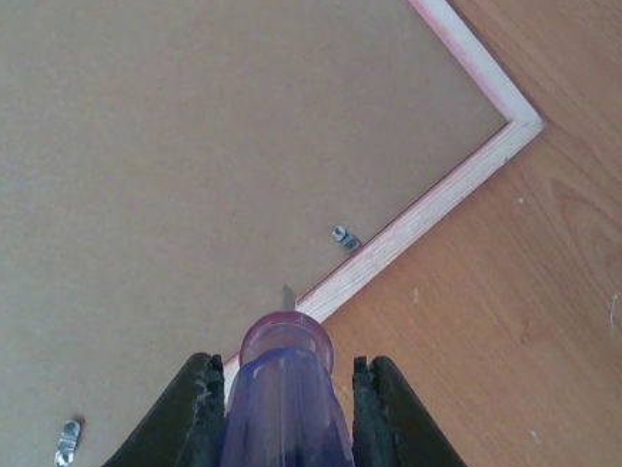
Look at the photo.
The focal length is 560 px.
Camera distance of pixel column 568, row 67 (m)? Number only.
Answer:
0.346
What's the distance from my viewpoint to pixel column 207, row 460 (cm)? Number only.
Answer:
6.4
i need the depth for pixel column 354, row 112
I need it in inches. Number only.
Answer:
12.2
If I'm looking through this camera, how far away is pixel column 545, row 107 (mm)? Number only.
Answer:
341
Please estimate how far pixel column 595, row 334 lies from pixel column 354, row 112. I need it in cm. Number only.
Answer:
19.2
